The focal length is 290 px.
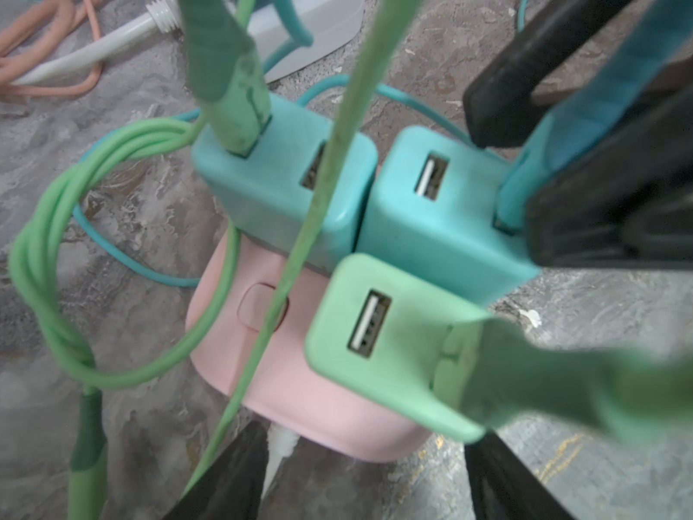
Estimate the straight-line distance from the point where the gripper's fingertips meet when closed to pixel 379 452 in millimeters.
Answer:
9

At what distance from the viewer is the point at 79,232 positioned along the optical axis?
5.71 inches

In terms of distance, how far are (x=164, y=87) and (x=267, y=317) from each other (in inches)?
5.88

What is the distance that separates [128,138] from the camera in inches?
3.96

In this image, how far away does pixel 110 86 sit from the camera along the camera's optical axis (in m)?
0.166

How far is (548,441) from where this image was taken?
121 millimetres

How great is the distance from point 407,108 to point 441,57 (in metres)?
0.041

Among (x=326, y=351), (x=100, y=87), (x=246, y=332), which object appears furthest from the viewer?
(x=100, y=87)

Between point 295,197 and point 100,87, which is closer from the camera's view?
point 295,197

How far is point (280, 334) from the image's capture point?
103 millimetres

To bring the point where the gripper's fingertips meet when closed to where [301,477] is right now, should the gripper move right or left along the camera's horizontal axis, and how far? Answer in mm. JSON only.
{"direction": "left", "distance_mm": 24}

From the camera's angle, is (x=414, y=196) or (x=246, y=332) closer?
(x=414, y=196)

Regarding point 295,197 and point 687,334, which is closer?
point 295,197

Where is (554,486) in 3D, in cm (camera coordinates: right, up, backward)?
(8.9, -9.1, -11.7)

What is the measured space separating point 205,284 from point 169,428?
63mm

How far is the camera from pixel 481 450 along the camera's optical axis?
0.250ft

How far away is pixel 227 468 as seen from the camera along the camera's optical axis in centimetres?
7.4

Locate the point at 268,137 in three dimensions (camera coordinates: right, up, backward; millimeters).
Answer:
(-18, 26, -69)

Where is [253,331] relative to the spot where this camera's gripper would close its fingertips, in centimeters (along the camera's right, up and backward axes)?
(-3.8, 2.9, -1.1)

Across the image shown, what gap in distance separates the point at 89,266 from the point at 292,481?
0.416 feet

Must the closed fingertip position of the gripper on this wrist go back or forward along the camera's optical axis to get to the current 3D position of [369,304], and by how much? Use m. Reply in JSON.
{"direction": "back", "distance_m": 0.033}

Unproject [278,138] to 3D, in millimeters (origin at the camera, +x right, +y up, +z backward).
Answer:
(-15, 26, -69)

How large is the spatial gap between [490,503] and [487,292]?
5.2 centimetres

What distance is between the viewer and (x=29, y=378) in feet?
0.422

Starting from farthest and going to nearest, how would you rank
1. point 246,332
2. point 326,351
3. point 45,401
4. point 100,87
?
1. point 100,87
2. point 45,401
3. point 246,332
4. point 326,351

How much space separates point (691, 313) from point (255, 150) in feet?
0.695

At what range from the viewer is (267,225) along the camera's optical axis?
0.081 meters
